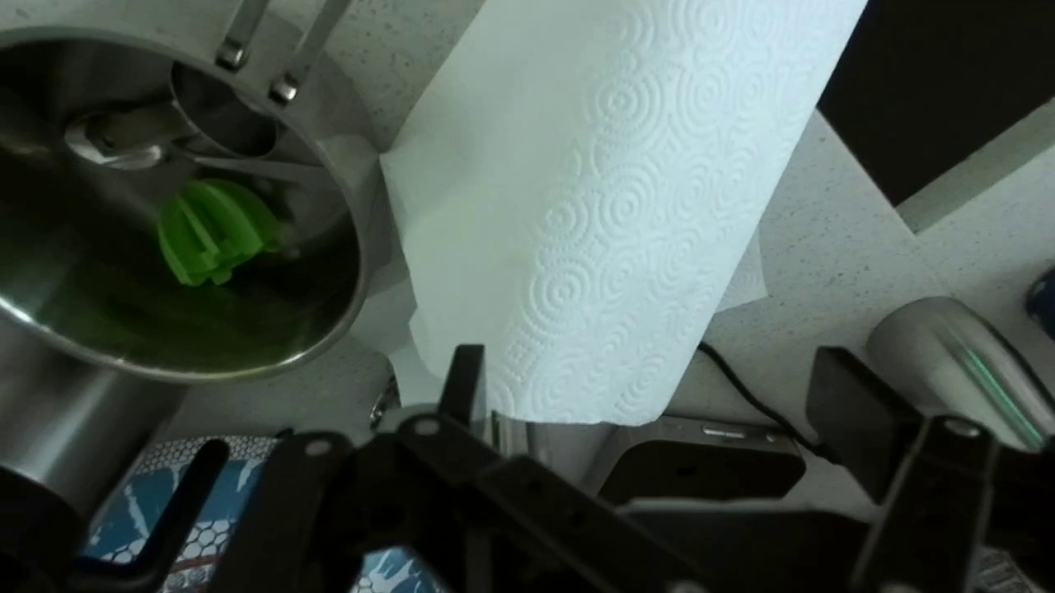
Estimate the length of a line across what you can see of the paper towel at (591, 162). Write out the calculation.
True size ≈ 17.3 cm
Opposite edges: (430, 84), (749, 238)
Size in the image = √((749 - 430)² + (238 - 84)²) = 354 px
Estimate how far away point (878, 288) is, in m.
0.447
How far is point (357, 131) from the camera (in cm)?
29.5
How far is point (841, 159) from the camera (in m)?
0.378
